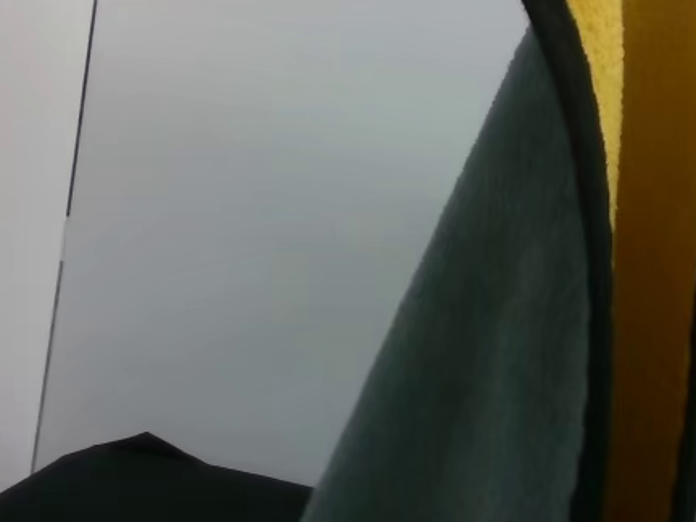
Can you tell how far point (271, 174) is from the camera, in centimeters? Approximately 83.1 cm
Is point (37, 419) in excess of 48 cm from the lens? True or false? True
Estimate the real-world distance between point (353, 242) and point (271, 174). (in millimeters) Approximately 90 mm
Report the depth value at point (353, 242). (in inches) Approximately 32.6 in
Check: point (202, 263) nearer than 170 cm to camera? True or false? True
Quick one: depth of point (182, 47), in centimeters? Approximately 83.1 cm
